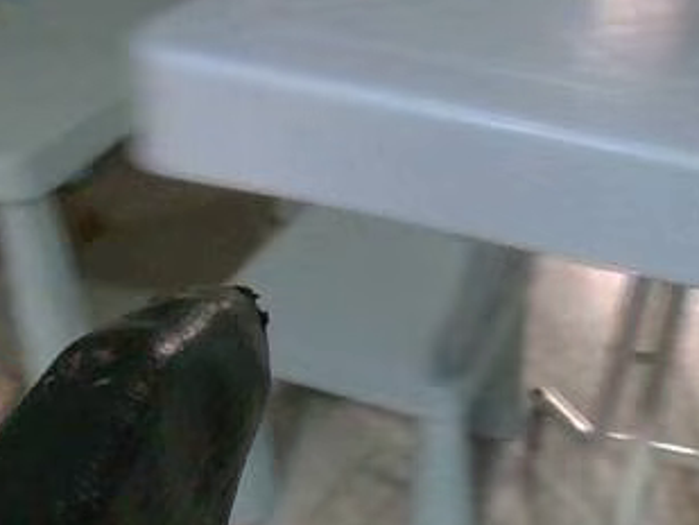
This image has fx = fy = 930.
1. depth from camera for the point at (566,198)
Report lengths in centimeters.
26.0 centimeters
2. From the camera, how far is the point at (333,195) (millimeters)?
292 millimeters
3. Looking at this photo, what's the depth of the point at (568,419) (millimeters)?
1123 millimeters
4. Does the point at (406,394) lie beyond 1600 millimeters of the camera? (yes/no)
No
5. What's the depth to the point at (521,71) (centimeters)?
29.5 centimeters
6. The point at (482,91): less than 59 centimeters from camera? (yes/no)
Yes
